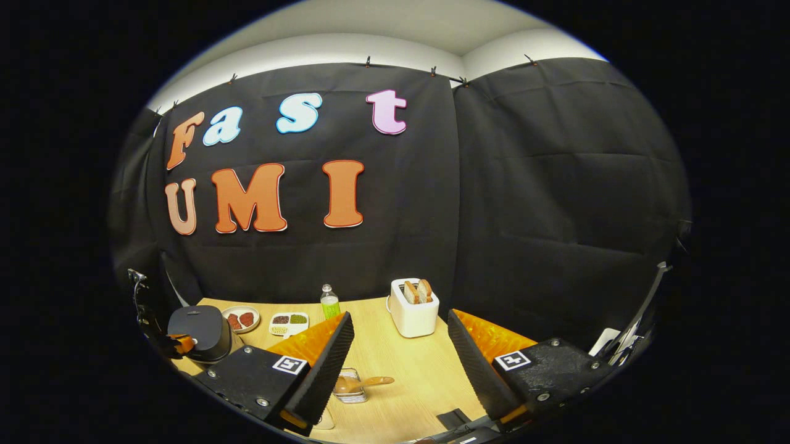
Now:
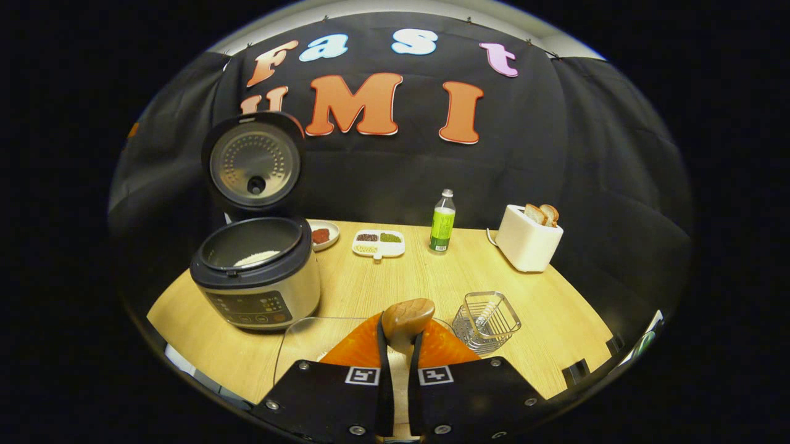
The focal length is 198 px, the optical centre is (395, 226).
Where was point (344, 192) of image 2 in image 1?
[259, 280]
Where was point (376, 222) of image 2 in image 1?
[292, 302]
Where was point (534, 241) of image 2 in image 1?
[408, 317]
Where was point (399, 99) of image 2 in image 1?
[283, 192]
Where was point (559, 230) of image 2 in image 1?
[433, 303]
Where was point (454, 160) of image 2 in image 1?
[342, 242]
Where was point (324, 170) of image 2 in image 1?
[239, 263]
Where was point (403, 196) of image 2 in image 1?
[305, 280]
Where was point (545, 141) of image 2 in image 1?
[438, 198]
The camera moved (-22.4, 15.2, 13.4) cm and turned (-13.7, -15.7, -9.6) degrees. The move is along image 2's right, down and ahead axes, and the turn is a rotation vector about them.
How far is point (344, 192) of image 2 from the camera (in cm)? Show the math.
In image 1: (259, 280)
Lens distortion: too large to triangulate
Depth ≈ 77.2 cm
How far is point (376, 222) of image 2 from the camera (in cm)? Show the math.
In image 1: (292, 302)
Lens distortion: too large to triangulate
Depth ≈ 83.0 cm
